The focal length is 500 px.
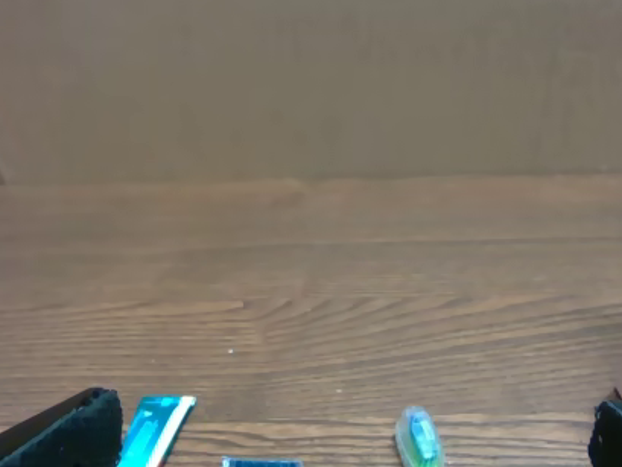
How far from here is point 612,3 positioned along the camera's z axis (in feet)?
1.626

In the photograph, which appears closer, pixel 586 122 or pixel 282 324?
pixel 282 324

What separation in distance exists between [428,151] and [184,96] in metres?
0.290

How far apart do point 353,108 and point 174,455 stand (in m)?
0.415

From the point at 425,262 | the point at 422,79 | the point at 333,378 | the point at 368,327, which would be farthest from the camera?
the point at 422,79

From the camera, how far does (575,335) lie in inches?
13.44

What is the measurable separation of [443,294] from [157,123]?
1.294ft

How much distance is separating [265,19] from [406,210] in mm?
252

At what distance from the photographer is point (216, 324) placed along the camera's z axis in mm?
380

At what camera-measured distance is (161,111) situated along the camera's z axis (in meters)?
0.591

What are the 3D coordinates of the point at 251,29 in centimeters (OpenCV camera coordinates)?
(-6.2, -21.8, 53.8)

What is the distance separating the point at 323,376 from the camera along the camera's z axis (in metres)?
0.326

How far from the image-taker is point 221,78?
22.31 inches

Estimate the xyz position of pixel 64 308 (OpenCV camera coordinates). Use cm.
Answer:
(-19.7, 6.0, 41.3)

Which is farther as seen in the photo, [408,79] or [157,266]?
[408,79]

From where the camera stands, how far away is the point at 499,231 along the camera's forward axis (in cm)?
47.6

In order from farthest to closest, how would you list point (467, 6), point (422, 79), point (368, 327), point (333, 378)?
point (422, 79)
point (467, 6)
point (368, 327)
point (333, 378)

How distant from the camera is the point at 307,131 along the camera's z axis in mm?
589

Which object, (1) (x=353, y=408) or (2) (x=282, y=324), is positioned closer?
(1) (x=353, y=408)

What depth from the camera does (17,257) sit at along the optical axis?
0.487 meters

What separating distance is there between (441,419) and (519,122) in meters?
0.404

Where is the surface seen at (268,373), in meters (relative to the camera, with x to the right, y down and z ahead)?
(-0.028, 0.094, 0.333)

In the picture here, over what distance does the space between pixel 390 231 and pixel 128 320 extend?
0.817 feet
